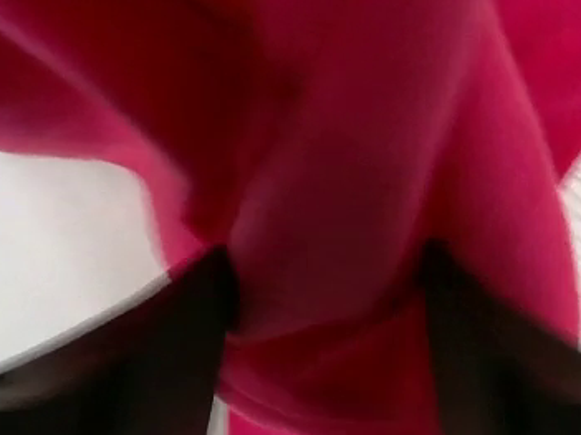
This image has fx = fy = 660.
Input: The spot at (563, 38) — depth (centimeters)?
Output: Close to 18.8 centimeters.
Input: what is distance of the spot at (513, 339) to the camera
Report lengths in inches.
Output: Close to 3.4 inches.
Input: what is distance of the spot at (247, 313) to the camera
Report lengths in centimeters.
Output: Approximately 15.2 centimeters.
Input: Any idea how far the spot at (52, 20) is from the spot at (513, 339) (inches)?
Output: Looks like 5.2 inches.
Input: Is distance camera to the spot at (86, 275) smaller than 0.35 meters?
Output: yep
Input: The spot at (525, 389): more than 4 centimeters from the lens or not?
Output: yep
